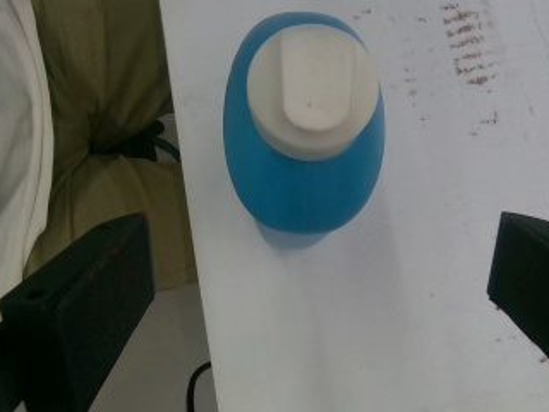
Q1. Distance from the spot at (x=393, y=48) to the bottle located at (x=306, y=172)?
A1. 0.236 m

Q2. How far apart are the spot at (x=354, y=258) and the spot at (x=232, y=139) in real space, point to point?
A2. 0.183 m

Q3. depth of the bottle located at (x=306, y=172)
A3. 0.106 m

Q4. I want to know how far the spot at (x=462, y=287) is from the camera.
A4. 0.269 m

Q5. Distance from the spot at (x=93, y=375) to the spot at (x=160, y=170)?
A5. 0.362 m

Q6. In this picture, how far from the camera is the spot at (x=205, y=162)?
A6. 0.283 m

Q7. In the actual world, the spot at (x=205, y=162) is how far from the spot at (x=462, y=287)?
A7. 0.212 m

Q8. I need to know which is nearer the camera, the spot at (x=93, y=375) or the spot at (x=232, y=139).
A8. The spot at (x=93, y=375)

